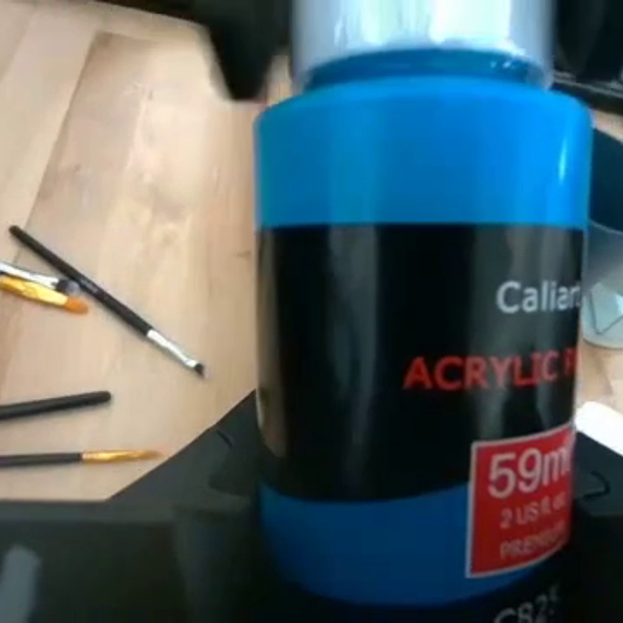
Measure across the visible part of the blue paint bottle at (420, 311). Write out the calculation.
Actual size: about 3.6 cm
Endpoints: (256, 311), (578, 311)
Apparent size = 578 - 256 = 322 px
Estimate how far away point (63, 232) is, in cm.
32.5
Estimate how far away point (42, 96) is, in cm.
38.5
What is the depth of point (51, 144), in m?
0.361
